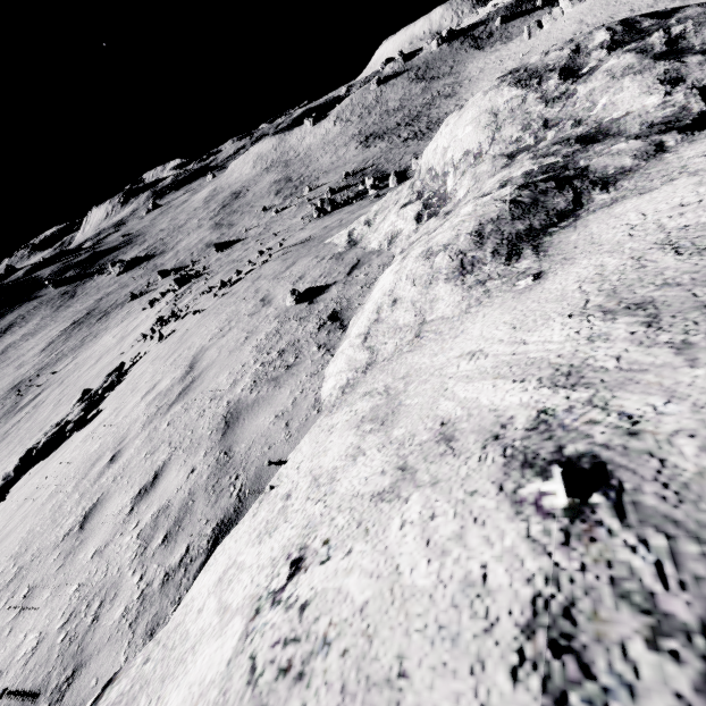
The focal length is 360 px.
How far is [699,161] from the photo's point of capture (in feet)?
9.64

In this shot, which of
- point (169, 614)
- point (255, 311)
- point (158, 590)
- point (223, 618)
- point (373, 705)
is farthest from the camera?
point (255, 311)

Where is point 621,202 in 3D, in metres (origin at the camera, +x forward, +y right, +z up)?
(3.12, 2.31, 1.30)

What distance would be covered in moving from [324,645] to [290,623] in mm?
233

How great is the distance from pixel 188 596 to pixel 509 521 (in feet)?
7.80

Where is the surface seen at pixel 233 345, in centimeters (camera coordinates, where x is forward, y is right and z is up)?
(706, -232, 14)

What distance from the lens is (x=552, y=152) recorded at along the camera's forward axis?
15.7 feet

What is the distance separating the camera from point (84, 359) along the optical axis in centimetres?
3348

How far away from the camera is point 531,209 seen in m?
3.76

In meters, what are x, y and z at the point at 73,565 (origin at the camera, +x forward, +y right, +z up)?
(3.78, -2.90, -2.21)

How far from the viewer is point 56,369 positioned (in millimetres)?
36996

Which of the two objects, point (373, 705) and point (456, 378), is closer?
point (373, 705)

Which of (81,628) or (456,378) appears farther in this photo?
(81,628)

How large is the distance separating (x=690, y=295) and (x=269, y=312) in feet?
22.6

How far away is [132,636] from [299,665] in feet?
6.88

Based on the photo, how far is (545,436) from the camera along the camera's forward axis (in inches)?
58.1

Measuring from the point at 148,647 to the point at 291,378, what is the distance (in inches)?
108

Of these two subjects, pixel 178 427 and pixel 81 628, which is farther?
pixel 178 427

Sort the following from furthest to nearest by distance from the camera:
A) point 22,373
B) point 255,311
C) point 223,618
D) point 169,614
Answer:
point 22,373 → point 255,311 → point 169,614 → point 223,618

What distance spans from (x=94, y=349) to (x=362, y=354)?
132 feet

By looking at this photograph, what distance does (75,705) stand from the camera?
236 cm

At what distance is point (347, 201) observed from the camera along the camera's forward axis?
37.5 metres

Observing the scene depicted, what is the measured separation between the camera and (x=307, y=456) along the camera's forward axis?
292 centimetres
